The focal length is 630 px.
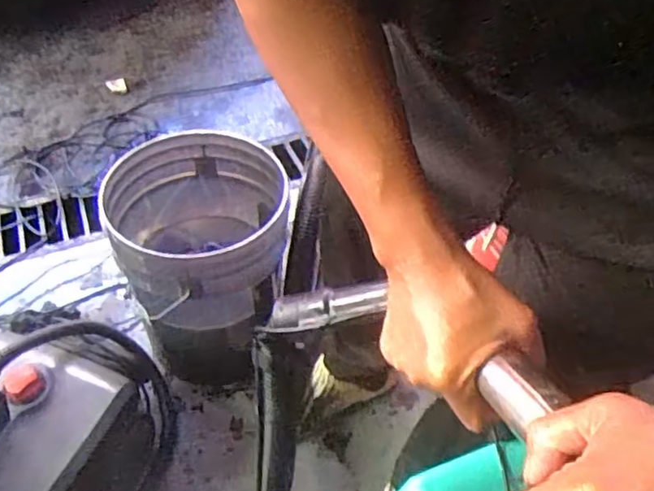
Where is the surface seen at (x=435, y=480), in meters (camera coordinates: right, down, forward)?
(0.113, 0.247, 0.673)

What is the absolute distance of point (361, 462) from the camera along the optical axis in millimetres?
1149

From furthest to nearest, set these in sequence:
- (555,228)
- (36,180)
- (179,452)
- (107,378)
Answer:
(36,180), (179,452), (107,378), (555,228)

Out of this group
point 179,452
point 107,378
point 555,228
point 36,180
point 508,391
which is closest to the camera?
point 508,391

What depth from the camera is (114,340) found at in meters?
1.142

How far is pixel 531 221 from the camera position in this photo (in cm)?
55.5

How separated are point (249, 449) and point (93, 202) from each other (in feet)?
2.571

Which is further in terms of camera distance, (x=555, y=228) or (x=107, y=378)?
(x=107, y=378)

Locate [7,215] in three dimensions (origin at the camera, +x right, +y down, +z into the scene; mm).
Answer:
(-785, -76, 1492)

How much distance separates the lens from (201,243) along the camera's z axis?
1.272 meters

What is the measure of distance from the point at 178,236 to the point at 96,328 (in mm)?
243

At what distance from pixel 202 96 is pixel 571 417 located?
1.754m

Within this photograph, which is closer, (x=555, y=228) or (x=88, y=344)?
(x=555, y=228)

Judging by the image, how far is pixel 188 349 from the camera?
1.152 meters

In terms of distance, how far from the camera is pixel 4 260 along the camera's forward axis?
4.606ft

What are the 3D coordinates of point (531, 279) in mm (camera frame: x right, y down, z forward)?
(178, 30, 579)

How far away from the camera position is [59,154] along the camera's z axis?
1.644m

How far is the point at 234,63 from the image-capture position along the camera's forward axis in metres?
2.051

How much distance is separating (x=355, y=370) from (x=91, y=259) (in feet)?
2.294

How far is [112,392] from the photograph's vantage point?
963mm

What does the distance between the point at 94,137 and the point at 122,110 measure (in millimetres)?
151

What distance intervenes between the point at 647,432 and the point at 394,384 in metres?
0.955

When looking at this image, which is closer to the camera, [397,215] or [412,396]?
[397,215]
